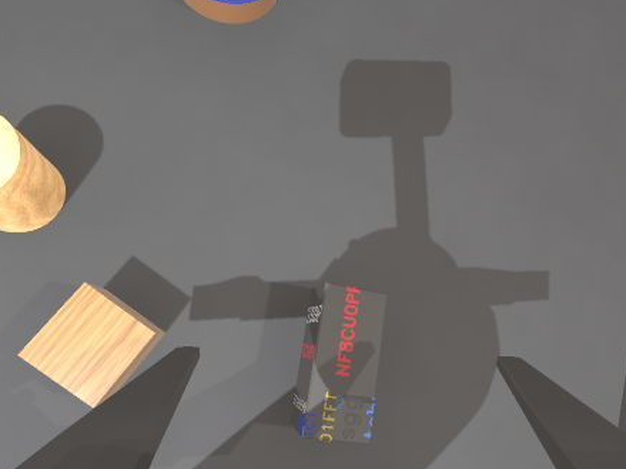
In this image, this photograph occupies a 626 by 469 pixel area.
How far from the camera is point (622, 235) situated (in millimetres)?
263

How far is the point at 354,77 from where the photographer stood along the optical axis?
0.248m

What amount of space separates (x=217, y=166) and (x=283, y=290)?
0.070m

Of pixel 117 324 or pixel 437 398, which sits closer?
pixel 117 324

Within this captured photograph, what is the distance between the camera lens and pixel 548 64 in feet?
0.915

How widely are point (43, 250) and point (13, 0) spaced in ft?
0.407

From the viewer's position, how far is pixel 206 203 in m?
0.217

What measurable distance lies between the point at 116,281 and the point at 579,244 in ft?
0.834

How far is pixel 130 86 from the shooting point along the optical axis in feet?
0.727

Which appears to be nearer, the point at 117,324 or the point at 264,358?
the point at 117,324

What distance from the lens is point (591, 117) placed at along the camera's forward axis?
0.909 ft

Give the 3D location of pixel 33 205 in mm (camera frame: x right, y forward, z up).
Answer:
(-112, 181, 11)

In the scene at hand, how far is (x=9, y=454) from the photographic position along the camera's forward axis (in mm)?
180

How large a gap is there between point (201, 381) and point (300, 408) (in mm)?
47

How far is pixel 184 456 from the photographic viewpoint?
191mm

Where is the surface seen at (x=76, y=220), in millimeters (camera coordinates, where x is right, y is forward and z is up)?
(-107, 203, 6)
